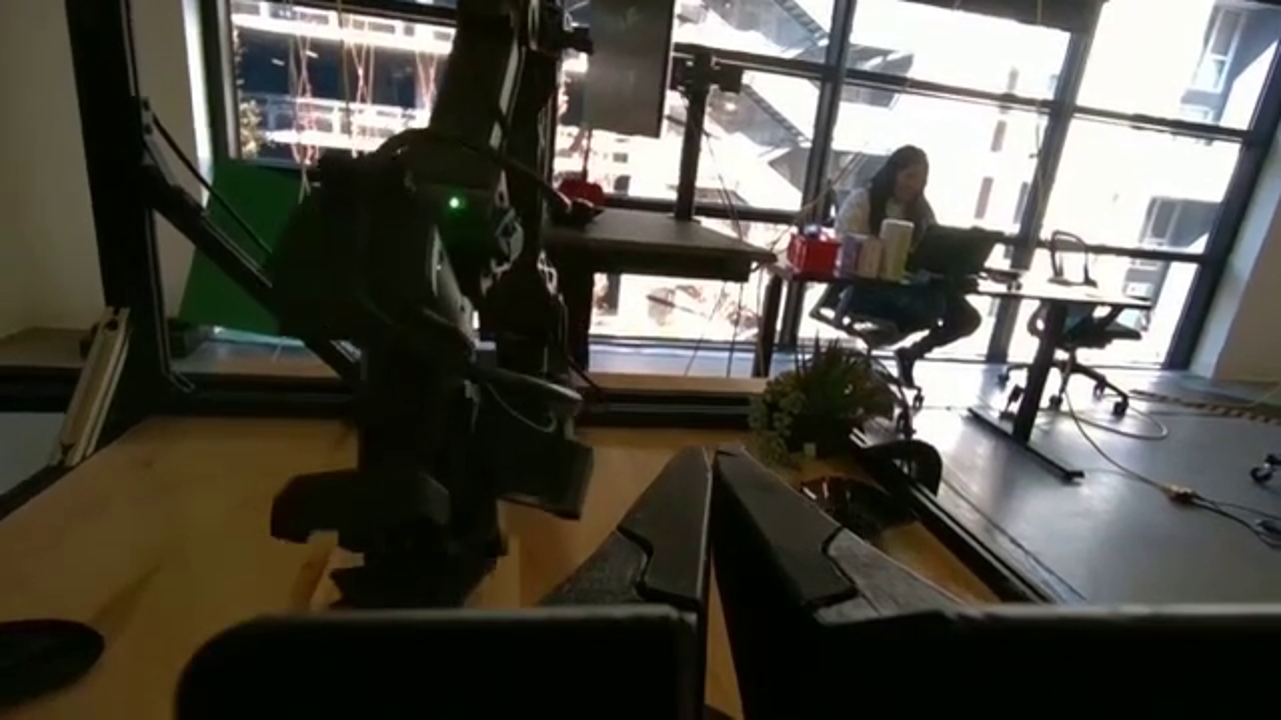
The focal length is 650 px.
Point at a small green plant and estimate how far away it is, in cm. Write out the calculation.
Location: (829, 397)
Endpoints: (794, 370), (839, 445)
Size in pixels = sqrt((839 - 794)**2 + (445 - 370)**2) = 87 px
Physical size ~ 9.8 cm
Distance from the camera = focal length * physical size / size in pixels = 650 * 9.8 / 87 = 73.2 cm
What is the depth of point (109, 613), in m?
0.384
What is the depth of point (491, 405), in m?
0.317
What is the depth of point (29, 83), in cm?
257.6
